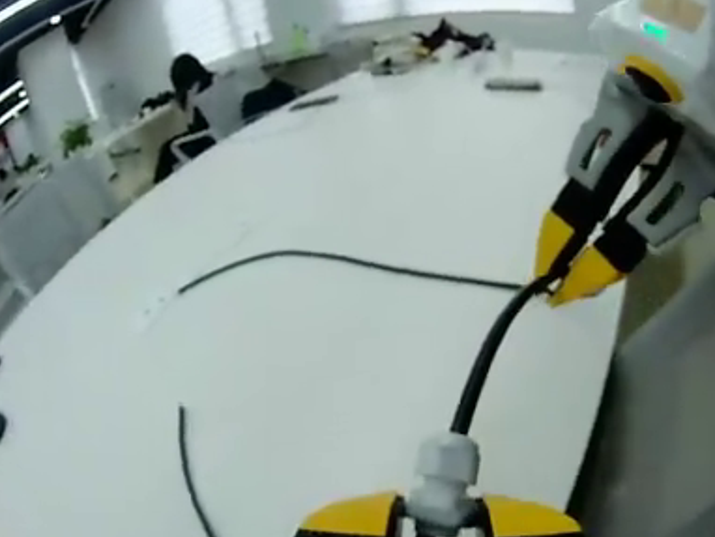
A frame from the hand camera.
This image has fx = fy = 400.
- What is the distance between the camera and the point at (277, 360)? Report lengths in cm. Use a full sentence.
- Relative to the camera, the point at (277, 360) sits at a depth of 41.5 cm.
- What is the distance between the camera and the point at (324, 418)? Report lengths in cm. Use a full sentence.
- Relative to the camera, the point at (324, 418) sits at a depth of 34.4 cm.
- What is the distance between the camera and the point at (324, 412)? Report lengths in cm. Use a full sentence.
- Relative to the camera, the point at (324, 412) sits at a depth of 35.0 cm.
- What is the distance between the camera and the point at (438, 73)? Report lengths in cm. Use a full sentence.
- Relative to the camera, the point at (438, 73) sits at a depth of 132.3 cm.
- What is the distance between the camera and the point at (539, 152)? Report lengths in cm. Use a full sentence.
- Relative to the camera, the point at (539, 152) sits at a depth of 65.9 cm.
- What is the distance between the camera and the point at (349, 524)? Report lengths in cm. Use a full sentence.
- Relative to the camera, the point at (349, 524) sits at a depth of 7.9 cm.
